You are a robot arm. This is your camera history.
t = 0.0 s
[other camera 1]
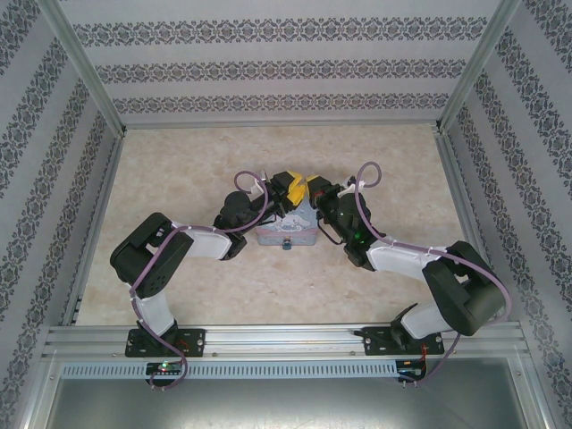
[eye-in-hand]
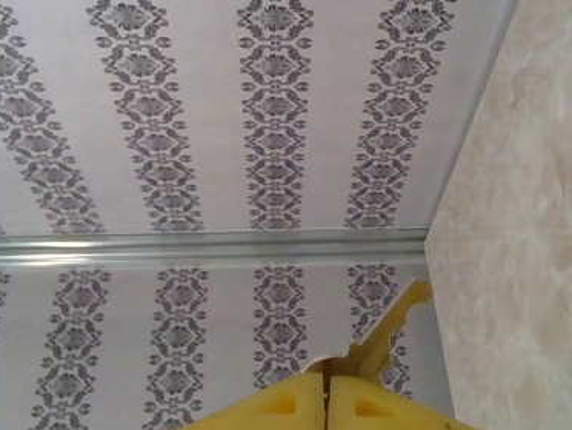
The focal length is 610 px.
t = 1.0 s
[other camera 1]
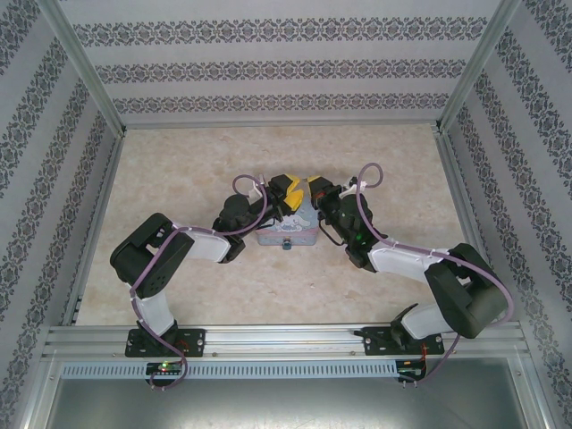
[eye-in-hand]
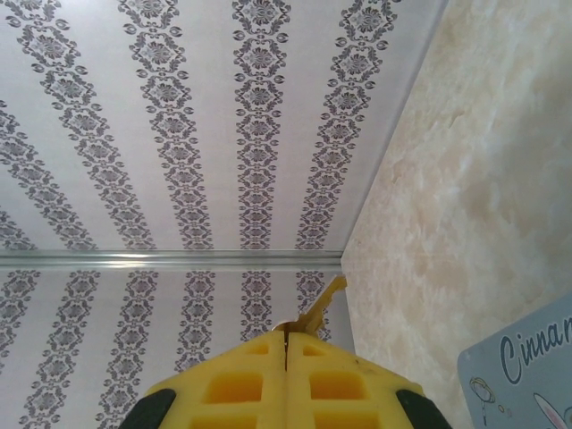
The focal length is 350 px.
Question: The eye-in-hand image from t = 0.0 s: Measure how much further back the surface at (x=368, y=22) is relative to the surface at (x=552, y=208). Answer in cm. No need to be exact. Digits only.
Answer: 12

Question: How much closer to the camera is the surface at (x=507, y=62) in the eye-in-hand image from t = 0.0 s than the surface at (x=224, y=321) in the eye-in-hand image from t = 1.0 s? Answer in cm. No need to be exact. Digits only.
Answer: 28

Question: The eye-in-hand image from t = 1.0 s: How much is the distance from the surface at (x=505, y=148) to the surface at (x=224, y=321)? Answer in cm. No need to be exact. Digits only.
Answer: 66

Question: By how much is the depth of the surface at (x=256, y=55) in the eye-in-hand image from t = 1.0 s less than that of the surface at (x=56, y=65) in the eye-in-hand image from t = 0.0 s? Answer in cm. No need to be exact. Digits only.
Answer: 13

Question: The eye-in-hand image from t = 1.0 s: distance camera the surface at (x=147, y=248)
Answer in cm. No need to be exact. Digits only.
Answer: 84

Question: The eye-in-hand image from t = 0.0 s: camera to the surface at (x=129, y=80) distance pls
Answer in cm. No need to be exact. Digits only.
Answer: 62

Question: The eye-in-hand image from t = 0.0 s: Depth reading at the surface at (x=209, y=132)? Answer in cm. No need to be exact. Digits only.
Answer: 69

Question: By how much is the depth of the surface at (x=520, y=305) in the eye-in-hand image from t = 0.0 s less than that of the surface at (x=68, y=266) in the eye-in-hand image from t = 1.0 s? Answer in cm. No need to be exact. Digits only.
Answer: 33

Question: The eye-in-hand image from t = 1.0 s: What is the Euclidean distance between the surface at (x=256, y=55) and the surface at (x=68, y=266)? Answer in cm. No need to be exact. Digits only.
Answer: 69

